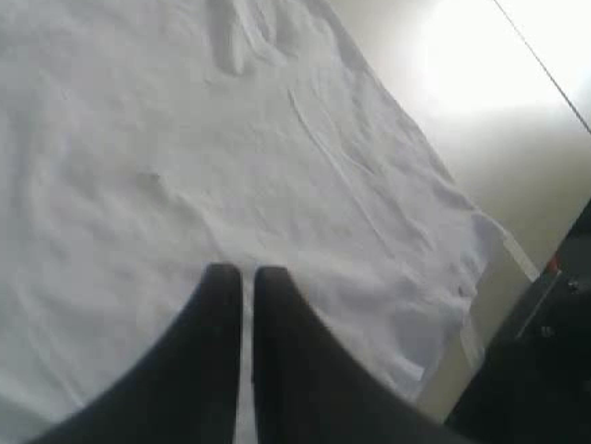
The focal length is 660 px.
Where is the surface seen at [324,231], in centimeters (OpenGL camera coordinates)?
(1.9, -0.6, -43.2)

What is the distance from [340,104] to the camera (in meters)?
0.50

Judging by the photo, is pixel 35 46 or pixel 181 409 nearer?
pixel 181 409

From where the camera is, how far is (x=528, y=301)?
0.53 meters

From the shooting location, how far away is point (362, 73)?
1.757ft

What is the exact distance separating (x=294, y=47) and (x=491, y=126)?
24.5cm

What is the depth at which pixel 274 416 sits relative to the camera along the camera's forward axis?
7.2 cm

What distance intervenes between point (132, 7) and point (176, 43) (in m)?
0.04

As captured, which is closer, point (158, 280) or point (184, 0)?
point (158, 280)

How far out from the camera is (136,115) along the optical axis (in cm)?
37.5

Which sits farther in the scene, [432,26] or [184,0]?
[432,26]

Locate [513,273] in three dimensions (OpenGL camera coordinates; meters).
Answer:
(0.177, -0.041, -0.559)

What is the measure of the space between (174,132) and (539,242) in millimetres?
367

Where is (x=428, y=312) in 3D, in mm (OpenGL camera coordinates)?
(87, -59, -449)

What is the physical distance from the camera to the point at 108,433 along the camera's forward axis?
0.209ft

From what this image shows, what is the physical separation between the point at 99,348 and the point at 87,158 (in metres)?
0.10

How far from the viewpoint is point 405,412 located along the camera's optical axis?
0.07m

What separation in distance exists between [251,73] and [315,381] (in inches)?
15.47

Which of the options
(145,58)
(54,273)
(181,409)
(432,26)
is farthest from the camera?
(432,26)

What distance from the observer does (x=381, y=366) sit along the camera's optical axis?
410 millimetres

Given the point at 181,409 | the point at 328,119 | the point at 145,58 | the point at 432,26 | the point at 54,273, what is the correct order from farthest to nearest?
the point at 432,26 > the point at 328,119 > the point at 145,58 > the point at 54,273 > the point at 181,409

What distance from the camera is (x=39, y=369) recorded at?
0.28 m

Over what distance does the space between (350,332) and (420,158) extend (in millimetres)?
183
